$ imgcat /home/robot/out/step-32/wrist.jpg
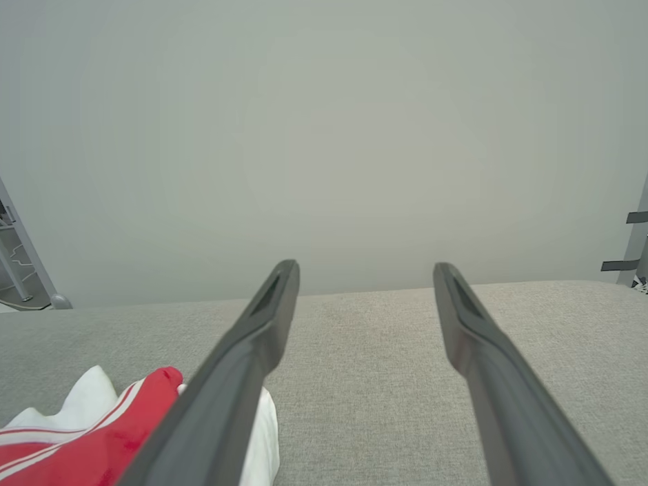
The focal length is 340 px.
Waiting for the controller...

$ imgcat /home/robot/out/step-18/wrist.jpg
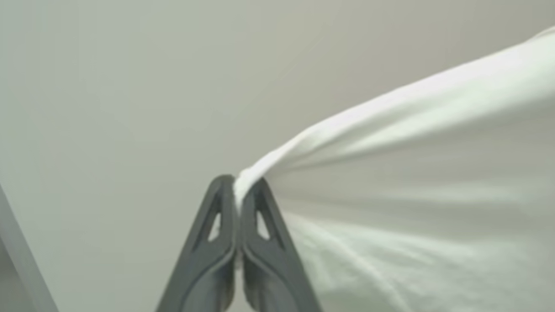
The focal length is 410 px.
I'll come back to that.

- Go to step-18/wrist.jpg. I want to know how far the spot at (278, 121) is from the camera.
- 45.8 centimetres
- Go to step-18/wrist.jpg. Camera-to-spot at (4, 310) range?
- 118.7 centimetres
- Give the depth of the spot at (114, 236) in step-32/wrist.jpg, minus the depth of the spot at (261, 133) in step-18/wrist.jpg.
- 20.6 centimetres
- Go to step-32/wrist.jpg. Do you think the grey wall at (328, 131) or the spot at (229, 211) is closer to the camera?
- the grey wall at (328, 131)
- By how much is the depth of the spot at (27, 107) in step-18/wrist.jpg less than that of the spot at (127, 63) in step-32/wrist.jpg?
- 12.1 centimetres
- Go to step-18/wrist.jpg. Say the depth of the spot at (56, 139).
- 41.9 centimetres
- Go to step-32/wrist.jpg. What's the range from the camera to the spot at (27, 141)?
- 61.4 centimetres
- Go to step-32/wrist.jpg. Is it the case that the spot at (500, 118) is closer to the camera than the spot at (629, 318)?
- no
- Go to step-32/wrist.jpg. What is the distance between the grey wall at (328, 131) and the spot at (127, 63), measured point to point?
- 31.9 centimetres
